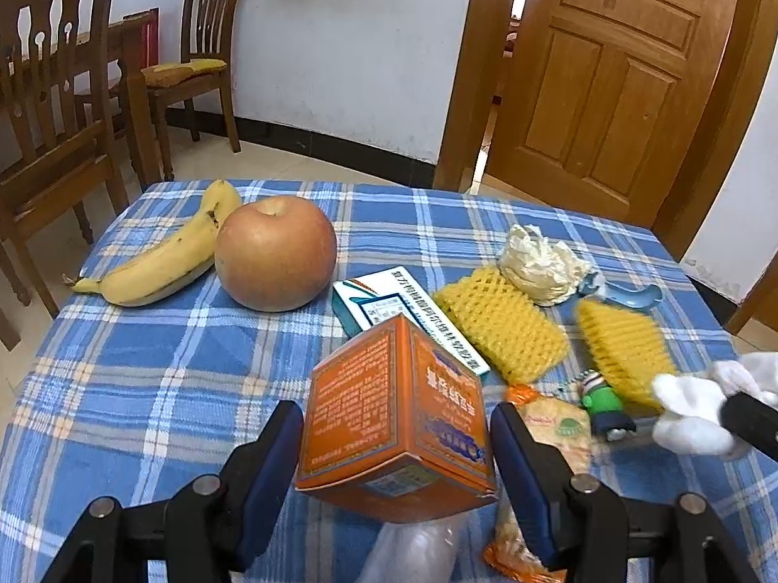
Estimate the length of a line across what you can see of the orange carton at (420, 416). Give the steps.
Real size ~ 5.7 cm
Endpoints: (303, 430), (485, 409)
Size in the image = sqrt((485 - 303)**2 + (430 - 409)**2) = 183 px
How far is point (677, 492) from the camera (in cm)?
16.9
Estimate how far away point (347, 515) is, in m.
0.151
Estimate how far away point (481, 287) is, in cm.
24.9
